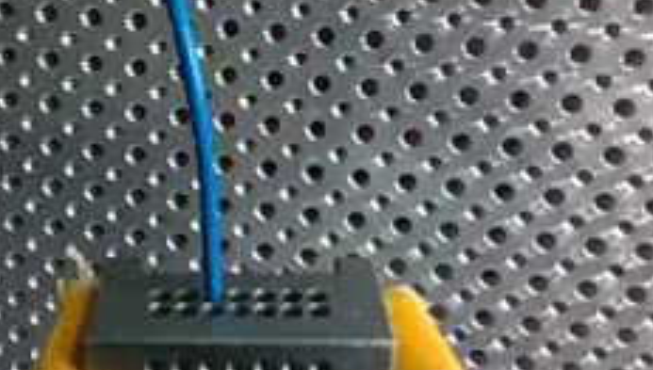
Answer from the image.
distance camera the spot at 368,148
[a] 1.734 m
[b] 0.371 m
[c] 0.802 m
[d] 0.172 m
[b] 0.371 m
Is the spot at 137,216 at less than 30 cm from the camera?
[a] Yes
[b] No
[b] No
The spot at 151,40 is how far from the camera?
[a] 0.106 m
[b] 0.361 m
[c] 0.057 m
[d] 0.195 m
[b] 0.361 m
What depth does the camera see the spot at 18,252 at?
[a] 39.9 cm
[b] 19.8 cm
[a] 39.9 cm
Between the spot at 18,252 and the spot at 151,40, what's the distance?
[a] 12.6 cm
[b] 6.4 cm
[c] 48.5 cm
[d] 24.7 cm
[a] 12.6 cm
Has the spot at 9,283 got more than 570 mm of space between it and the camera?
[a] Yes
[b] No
[b] No
